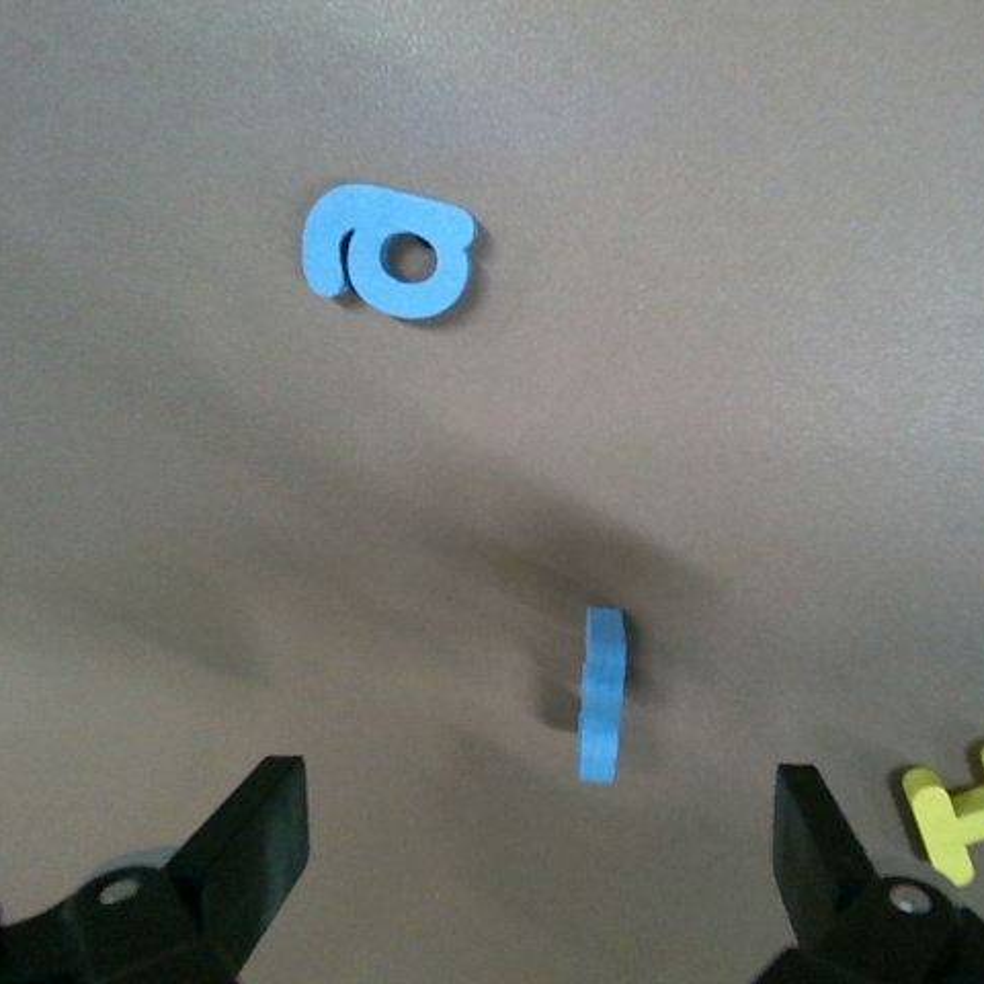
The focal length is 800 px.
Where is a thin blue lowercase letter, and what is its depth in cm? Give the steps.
Location: (605, 695)
Opposite edges: (597, 781), (609, 608)
Span in pixels = √((609 − 597)² + (781 − 608)²) = 173 px
Real span ≈ 3.8 cm
Distance from the camera = focal length × real span / span in pixels = 800 × 3.8 / 173 = 17.6 cm
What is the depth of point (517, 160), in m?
0.16
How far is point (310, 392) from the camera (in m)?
0.17
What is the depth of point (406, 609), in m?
0.19
